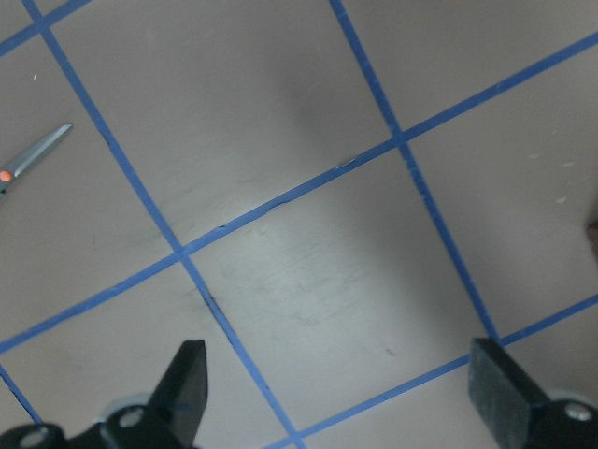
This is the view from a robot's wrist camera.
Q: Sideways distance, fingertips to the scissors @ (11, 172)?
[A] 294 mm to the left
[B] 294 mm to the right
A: A
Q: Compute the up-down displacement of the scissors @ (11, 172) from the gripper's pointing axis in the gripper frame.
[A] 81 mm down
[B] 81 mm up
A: B
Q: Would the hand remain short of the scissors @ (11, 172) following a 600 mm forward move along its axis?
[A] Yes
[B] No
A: B
